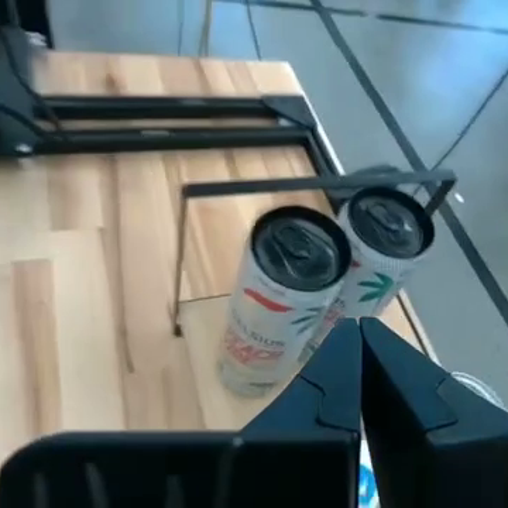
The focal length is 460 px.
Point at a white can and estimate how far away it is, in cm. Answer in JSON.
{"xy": [297, 258], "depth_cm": 23.4}
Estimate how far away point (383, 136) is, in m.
2.091
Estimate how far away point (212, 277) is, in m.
0.446
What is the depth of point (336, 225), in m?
0.252
